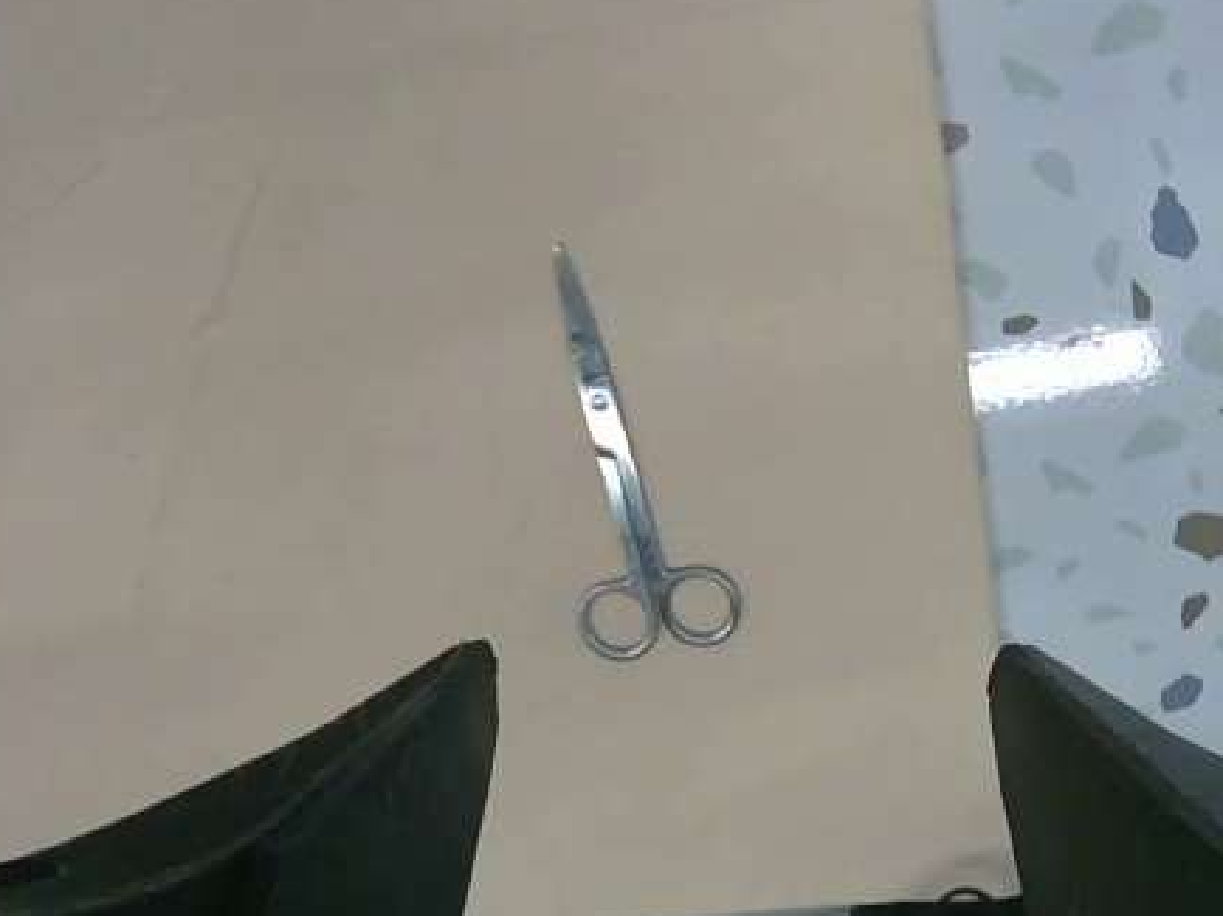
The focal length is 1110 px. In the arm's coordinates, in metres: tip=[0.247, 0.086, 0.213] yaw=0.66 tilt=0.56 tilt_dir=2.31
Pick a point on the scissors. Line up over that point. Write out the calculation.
Scissors: pixel (652, 584)
Spot straight below the gripper: (783, 389)
Error right in the image ≈ -0.042 m
Error up in the image ≈ -0.066 m
Image right, in the arm's axes = (cos(yaw), sin(yaw)) = (cos(0.66), sin(0.66)) = (0.790, 0.613)
Image up, in the arm's axes = (-sin(yaw), cos(yaw)) = (-0.613, 0.790)
Move = error right × image right + error up × image up = -0.042 × (0.790, 0.613) + (-0.066) × (-0.613, 0.790) = (0.007, -0.078) m
New position = tip + move = (0.247, 0.086) + (0.007, -0.078) = (0.254, 0.008) m
Length of the move = √(0.007² + (-0.078)²) = 0.078 m
Lined up already (within 0.02 m)? 0.078 ≥ 0.02, so no
